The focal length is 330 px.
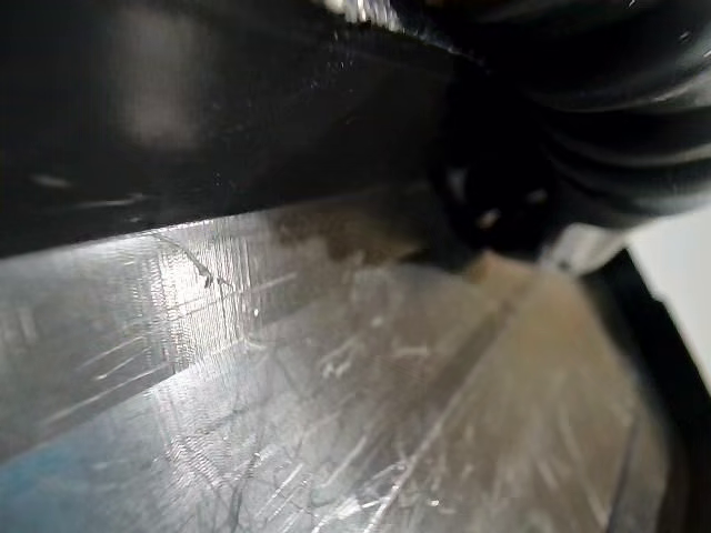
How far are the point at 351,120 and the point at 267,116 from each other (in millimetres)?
19

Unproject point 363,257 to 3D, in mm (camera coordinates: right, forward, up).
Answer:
(-1, 97, 5)

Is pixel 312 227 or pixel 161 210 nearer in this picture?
pixel 161 210

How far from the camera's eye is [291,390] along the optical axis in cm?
7.2

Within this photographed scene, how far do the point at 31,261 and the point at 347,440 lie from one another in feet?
0.219

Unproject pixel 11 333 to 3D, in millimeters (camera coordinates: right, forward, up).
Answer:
(-52, 49, -9)

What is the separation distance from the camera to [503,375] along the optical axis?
0.383 feet

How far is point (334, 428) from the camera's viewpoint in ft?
0.246

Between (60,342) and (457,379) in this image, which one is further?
(457,379)

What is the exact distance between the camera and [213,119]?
0.063 m

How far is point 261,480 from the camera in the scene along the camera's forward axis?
0.204ft

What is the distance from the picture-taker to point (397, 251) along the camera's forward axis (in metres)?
0.109

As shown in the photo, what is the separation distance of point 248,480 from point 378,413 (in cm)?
3.3

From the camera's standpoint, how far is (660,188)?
0.070 metres

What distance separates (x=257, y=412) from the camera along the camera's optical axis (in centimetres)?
6.7

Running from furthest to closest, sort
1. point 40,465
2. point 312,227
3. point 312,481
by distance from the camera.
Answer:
point 312,227 > point 312,481 > point 40,465

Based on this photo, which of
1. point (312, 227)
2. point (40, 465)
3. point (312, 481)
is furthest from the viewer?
point (312, 227)

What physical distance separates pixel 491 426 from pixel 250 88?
10.9 cm

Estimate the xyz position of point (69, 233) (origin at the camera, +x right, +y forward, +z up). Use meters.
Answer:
(-0.051, 0.057, 0.007)

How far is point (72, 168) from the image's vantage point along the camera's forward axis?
0.177ft

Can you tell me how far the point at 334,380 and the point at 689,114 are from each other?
0.085 m

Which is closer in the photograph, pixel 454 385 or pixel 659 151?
pixel 659 151
